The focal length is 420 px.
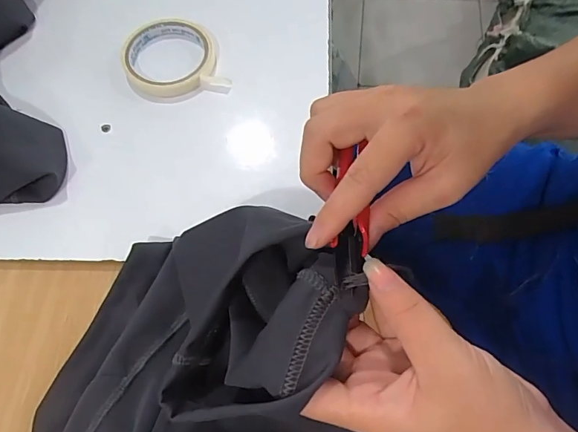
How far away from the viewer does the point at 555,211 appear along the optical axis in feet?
1.087

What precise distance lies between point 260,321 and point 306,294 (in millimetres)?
55

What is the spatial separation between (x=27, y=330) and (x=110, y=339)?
7.9 centimetres

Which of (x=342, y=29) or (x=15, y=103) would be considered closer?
(x=15, y=103)

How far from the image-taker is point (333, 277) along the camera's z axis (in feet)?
0.726

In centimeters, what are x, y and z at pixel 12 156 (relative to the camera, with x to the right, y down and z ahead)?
(-23.6, -5.1, 36.3)

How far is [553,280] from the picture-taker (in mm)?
306

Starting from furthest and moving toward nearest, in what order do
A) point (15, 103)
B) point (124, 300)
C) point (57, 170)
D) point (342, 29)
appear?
point (342, 29), point (15, 103), point (57, 170), point (124, 300)

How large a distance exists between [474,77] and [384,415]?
3.349 ft

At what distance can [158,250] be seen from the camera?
345 mm

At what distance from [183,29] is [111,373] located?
1.110ft

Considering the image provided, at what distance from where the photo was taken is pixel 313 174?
0.755 feet

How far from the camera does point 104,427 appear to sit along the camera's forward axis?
10.74 inches

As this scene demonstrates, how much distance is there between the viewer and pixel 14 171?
0.363m

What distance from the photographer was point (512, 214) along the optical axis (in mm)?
362

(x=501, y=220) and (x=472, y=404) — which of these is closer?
(x=472, y=404)

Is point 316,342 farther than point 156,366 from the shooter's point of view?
No

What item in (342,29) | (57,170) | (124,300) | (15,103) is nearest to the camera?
(124,300)

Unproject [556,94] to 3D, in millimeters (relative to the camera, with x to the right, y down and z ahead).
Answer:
(165, -75, 255)

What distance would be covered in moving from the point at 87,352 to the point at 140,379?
64 millimetres

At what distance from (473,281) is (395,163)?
0.654ft

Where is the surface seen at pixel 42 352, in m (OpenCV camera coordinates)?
(-0.196, 0.109, 0.338)

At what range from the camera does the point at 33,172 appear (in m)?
0.365
